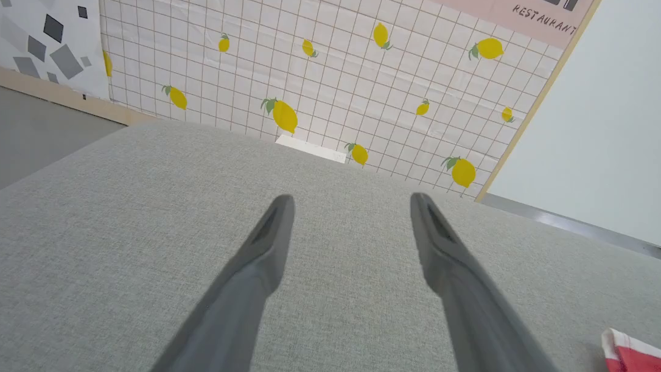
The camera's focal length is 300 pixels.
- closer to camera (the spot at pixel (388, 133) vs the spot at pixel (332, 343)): the spot at pixel (332, 343)
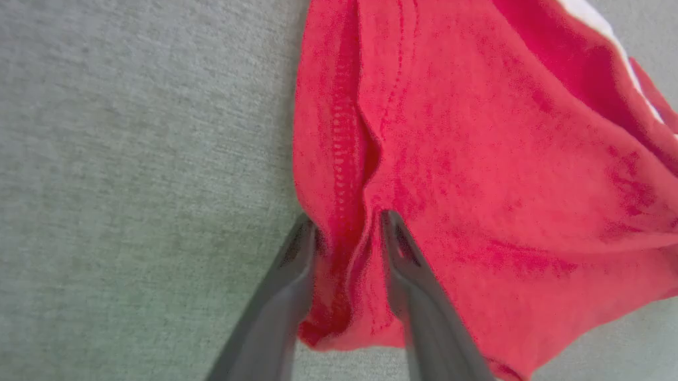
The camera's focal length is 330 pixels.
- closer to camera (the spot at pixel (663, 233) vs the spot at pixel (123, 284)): the spot at pixel (123, 284)
